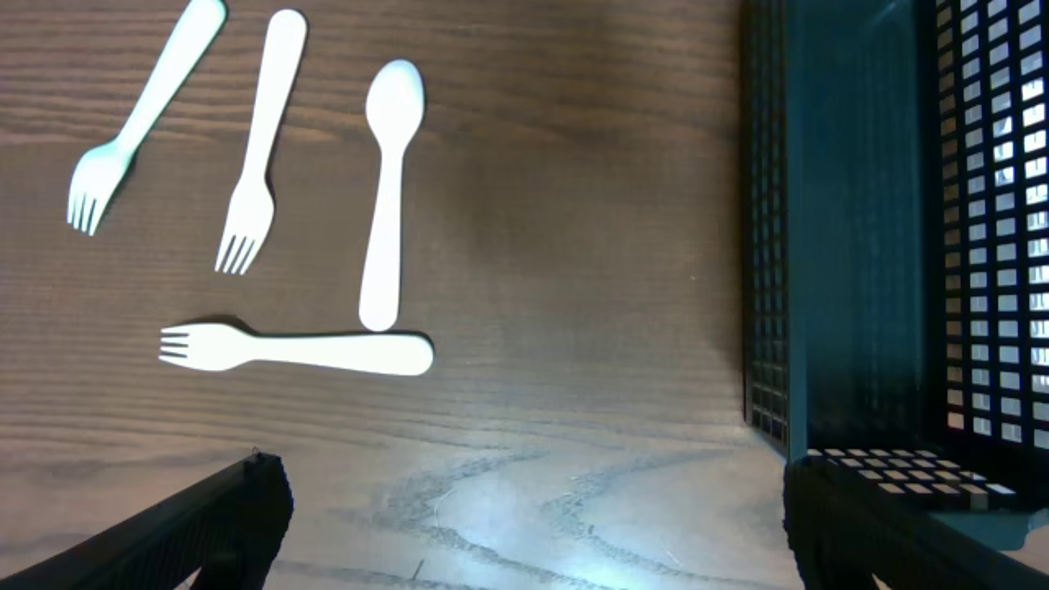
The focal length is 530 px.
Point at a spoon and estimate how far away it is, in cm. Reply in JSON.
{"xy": [395, 105], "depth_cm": 31.3}
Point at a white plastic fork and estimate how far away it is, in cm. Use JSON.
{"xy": [205, 346], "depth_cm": 30.6}
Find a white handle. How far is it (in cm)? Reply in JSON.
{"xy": [369, 353], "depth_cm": 30.6}
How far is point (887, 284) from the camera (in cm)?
30.5
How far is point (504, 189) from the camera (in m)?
0.312
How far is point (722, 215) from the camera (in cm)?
31.0
